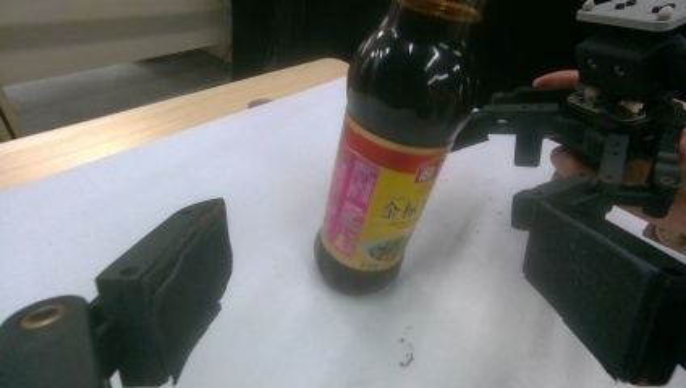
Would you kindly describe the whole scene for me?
A glass bottle of dark liquid with a red, yellow and pink label stands on a white surface laid over a light wooden table. Black gripper jaws reach in from the lower left and right. At the right, a hand is next to another black mechanical device, and the background is partly dark.
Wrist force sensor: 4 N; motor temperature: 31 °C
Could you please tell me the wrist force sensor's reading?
4 N
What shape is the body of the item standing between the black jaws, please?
Roughly cylindrical, narrowing towards the top
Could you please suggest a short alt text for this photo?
Dark sauce bottle between gripper jaws
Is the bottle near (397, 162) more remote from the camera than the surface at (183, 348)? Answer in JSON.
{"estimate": true}
